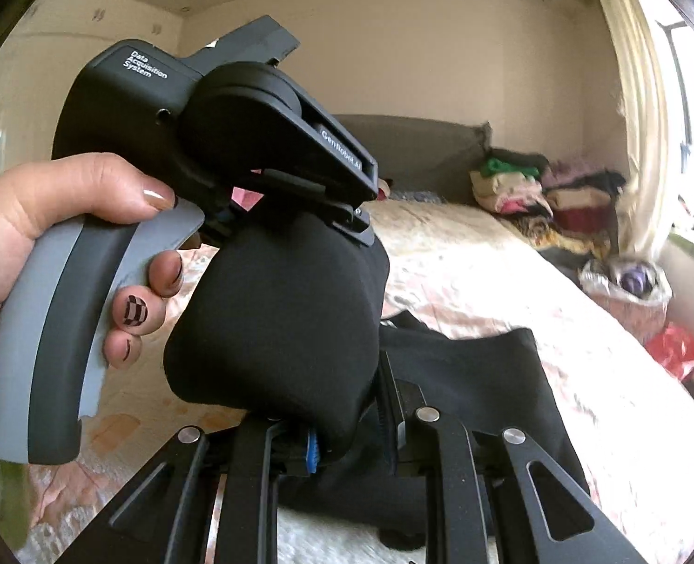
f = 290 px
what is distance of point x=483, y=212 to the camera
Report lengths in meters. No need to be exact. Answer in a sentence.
The photo places point x=483, y=212 at a depth of 1.44 metres.
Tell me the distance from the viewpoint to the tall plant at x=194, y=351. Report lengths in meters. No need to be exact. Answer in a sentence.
I can't spot any tall plant.
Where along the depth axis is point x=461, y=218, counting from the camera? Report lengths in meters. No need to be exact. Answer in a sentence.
The depth at point x=461, y=218 is 1.18 metres.
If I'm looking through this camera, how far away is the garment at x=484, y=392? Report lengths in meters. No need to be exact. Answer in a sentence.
The camera is separated from the garment at x=484, y=392 by 0.21 metres.
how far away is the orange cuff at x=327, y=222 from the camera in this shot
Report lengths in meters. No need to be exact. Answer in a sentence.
I can't spot any orange cuff.
